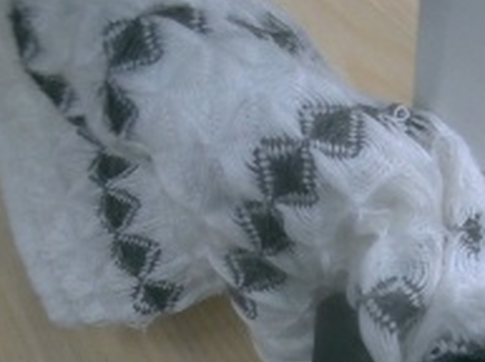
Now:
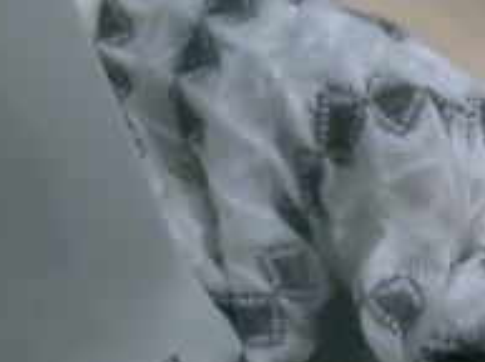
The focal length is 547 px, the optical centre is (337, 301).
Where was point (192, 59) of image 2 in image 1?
moved
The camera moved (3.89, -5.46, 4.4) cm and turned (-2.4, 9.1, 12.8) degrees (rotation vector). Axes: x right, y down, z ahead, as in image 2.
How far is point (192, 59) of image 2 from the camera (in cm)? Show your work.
Same point in image 1: it moved, so can't triangulate
Depth ≈ 9.2 cm
